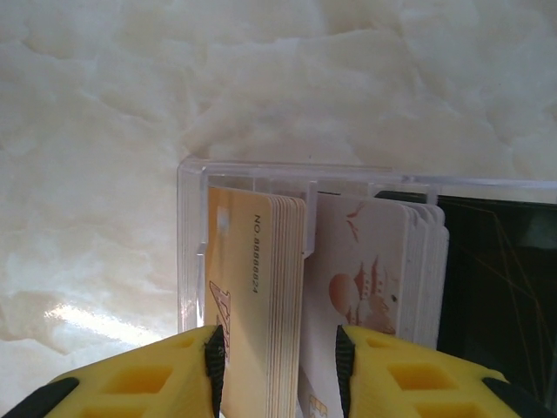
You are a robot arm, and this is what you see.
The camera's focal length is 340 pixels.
Input: What is the depth value of the spot at (x=136, y=50)? Roughly is fine. Reply in plain English.
Output: From the viewpoint of this photo, the spot at (x=136, y=50) is 6 in away.
Input: Say whether the spot at (x=123, y=64) is located less than 8 in from the camera that shot this.
Output: yes
Input: How far is the spot at (x=324, y=30) from me, looking through this camera? Roughly is fine. Reply in plain English.
Output: The depth of the spot at (x=324, y=30) is 6 in.
Input: Along the viewing direction, how far away is the spot at (x=12, y=284)? Roughly is fine. Reply in plain English.
Output: The camera is separated from the spot at (x=12, y=284) by 6 in.
Input: Would you say the spot at (x=82, y=340) lies more than 3 in from where the camera is?
Output: yes
Input: How much is the distance from the spot at (x=136, y=50) to the spot at (x=82, y=340)? Roughly is fine. Reply in plain English.
Output: The vector from the spot at (x=136, y=50) to the spot at (x=82, y=340) has a length of 5 in.
Input: Is the spot at (x=548, y=117) in excess of 4.6 in from the lens?
Output: yes
Input: Please estimate how far the spot at (x=123, y=64) lies from the spot at (x=324, y=30). Roughly is fine. Reply in plain English.
Output: The Euclidean distance from the spot at (x=123, y=64) to the spot at (x=324, y=30) measures 3 in.
